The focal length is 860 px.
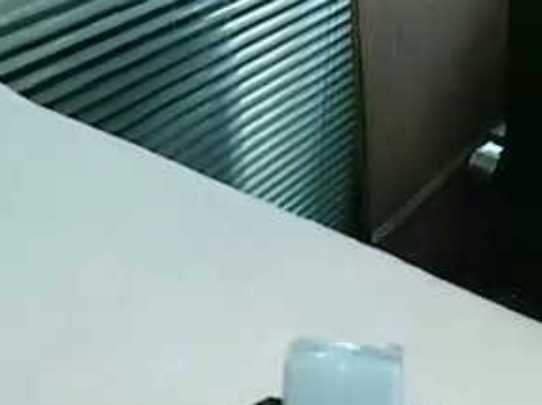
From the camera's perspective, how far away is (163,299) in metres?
0.539

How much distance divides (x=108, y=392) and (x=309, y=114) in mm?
743

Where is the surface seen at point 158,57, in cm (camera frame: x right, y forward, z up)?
(-11.9, 95.3, 15.3)

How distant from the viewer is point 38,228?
1.970 ft

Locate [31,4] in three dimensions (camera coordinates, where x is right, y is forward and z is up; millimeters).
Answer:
(-215, 828, 178)

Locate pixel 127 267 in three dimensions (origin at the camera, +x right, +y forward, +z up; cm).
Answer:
(-9.2, 56.5, -4.3)

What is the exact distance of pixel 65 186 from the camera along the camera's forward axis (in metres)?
0.638

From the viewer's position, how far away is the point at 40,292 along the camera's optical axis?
21.63 inches

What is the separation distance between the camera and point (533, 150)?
0.823 metres

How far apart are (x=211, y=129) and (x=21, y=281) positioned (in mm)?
511

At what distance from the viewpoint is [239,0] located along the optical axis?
101.7 centimetres

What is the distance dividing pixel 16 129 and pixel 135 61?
253 mm

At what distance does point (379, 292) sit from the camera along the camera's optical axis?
53.8cm

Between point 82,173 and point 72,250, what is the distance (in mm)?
88

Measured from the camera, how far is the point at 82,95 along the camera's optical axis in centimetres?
89.2

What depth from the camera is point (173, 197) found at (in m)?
0.624
